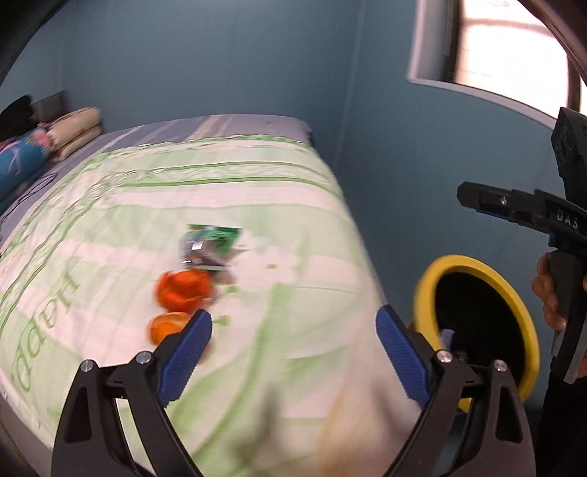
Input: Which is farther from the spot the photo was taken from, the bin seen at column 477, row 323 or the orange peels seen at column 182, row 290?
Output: the bin
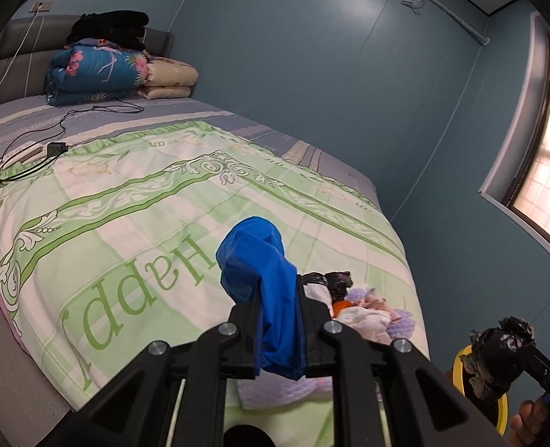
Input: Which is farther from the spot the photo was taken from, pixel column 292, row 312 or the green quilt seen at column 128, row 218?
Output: the green quilt seen at column 128, row 218
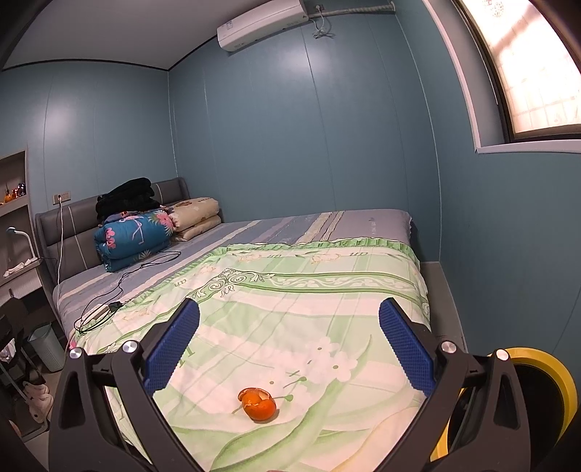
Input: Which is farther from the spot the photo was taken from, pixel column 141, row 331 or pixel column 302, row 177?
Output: pixel column 302, row 177
